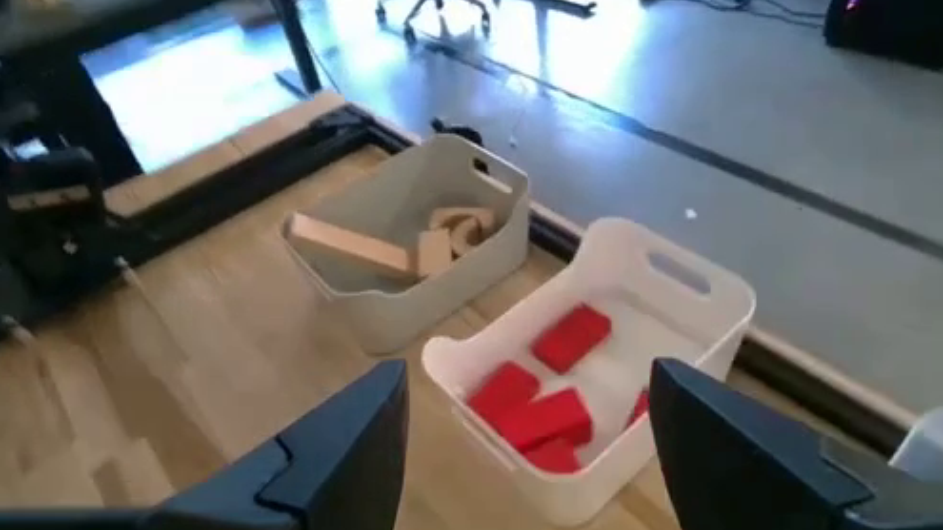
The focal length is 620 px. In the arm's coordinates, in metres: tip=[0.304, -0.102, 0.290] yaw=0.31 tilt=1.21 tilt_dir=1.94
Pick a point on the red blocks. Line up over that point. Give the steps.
Red blocks: at (547, 418)
Spot straight below the gripper: below the image
Error right in the image ~ -0.005 m
Error up in the image ~ 0.183 m
Image right, in the arm's axes = (cos(yaw), sin(yaw)) = (cos(0.31), sin(0.31)) = (0.952, 0.305)
Image up, in the arm's axes = (-sin(yaw), cos(yaw)) = (-0.305, 0.952)
Move = error right * image right + error up * image up = -0.005 * (0.952, 0.305) + 0.183 * (-0.305, 0.952) = (-0.061, 0.173) m
Goal = tip + move = (0.304, -0.102) + (-0.061, 0.173) = (0.243, 0.071) m
Distance to move = sqrt((-0.061)**2 + 0.173**2) = 0.183 m
Already lined up (within 0.02 m)? 0.183 >= 0.02, so no
